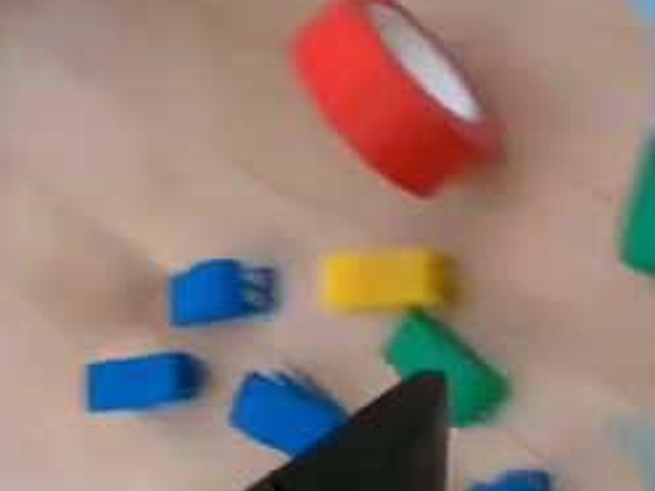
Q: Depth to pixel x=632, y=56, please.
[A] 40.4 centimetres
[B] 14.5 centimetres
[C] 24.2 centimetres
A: C
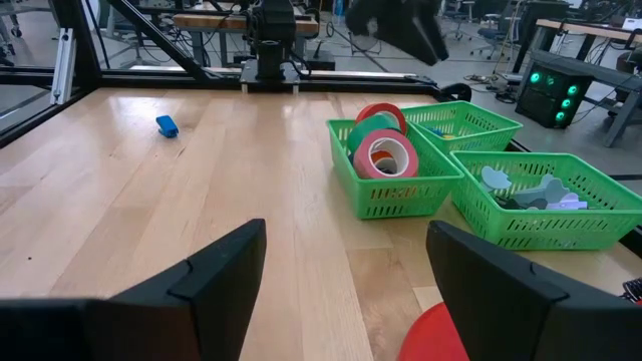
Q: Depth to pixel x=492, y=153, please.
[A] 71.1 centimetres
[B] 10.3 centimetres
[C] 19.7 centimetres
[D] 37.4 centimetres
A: D
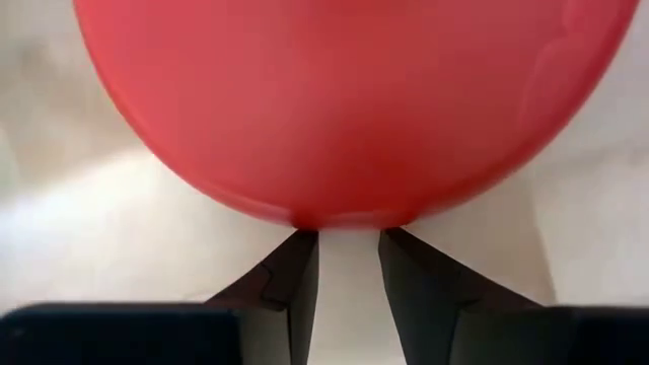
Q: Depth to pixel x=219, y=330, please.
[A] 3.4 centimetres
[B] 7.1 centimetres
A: A
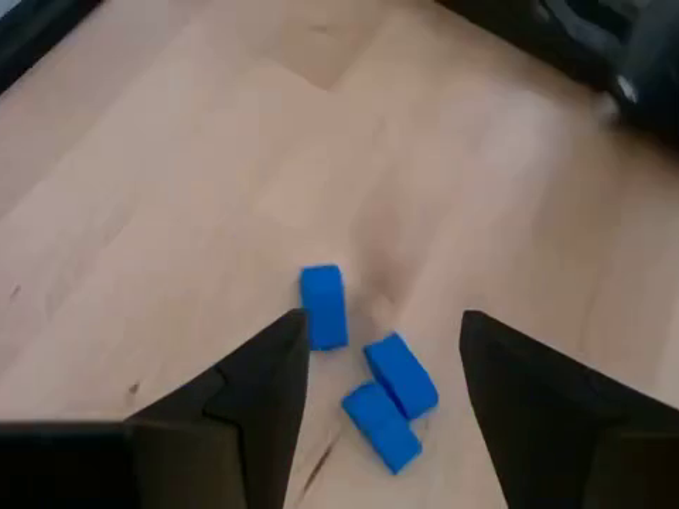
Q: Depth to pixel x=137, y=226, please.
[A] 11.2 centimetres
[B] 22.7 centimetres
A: B
